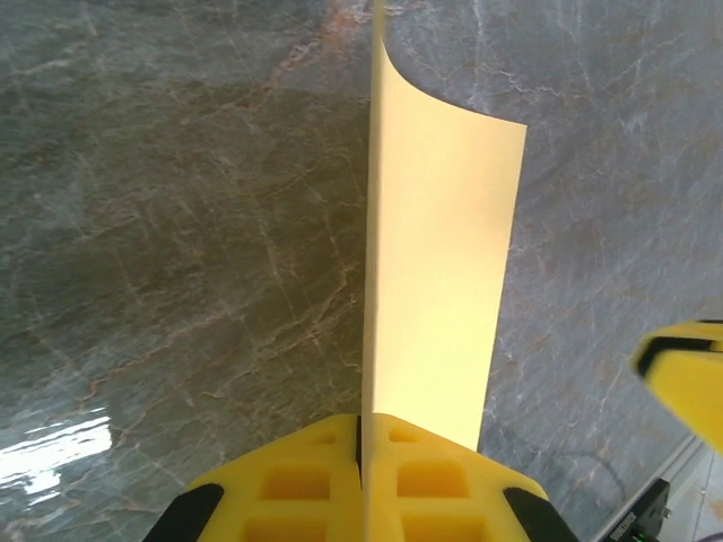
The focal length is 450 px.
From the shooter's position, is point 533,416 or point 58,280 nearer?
point 58,280

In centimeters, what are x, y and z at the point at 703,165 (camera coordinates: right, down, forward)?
(26.4, -8.1, 33.5)

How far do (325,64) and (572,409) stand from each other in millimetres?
264

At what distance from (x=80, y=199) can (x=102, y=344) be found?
3.5 centimetres

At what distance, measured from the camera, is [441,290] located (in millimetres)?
178

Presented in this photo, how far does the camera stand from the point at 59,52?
0.089 meters

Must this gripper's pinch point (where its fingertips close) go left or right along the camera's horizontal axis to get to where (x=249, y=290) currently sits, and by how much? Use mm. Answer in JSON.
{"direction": "left", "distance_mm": 32}

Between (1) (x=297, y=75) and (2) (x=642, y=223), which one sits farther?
(2) (x=642, y=223)

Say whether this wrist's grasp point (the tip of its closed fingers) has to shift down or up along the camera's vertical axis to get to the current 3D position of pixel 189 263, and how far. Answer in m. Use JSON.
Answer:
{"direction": "up", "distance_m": 0.037}

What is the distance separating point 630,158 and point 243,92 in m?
0.238

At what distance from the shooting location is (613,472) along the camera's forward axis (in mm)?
371

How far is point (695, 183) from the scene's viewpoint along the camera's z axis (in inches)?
13.12

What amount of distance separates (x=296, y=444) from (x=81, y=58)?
3.50 inches

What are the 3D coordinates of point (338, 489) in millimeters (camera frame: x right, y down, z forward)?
(-2, 31, 63)

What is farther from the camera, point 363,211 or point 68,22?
point 363,211

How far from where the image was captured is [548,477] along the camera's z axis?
0.288 metres

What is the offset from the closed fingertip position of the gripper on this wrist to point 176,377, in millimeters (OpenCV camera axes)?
(-50, -6, 26)

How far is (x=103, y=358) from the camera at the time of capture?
0.107 m

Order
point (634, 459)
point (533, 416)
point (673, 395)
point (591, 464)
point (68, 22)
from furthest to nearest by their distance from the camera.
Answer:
point (634, 459) > point (591, 464) > point (533, 416) > point (673, 395) > point (68, 22)

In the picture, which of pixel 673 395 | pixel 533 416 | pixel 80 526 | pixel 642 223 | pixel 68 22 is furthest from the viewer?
pixel 642 223

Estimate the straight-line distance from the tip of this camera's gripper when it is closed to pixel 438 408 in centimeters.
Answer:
10.9

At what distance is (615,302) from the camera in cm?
29.0

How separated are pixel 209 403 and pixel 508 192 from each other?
145 mm

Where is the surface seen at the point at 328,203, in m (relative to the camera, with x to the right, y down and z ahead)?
(-0.009, -0.021, 0.137)

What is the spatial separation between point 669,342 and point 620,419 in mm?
236

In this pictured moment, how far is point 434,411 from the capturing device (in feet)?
0.631

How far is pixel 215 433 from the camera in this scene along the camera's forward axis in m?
0.131
